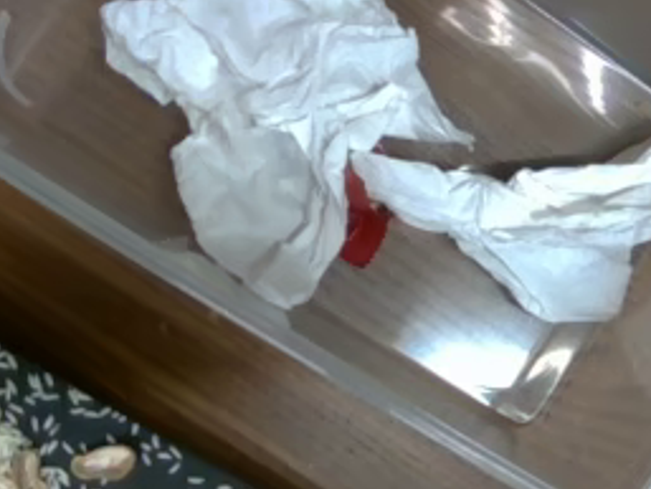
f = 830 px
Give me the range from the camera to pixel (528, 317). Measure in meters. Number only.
0.355
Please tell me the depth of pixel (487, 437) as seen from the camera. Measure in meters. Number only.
0.355
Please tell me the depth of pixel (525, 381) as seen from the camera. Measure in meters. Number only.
0.355
